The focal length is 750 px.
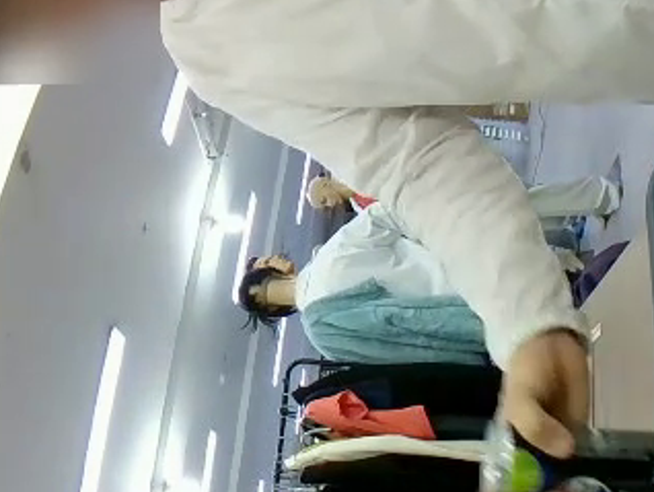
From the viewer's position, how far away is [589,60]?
1.989 ft

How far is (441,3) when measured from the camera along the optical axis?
1.923 ft

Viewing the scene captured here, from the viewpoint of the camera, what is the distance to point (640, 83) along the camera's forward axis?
0.626 metres

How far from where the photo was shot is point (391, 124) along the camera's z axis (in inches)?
27.05

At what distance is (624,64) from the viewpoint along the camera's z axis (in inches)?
23.98

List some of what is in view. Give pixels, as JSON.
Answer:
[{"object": "held can", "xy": [578, 455]}]

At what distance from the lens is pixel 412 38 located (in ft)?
1.984

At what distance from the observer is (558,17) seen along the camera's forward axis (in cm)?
58.1

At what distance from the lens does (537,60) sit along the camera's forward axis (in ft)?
2.004
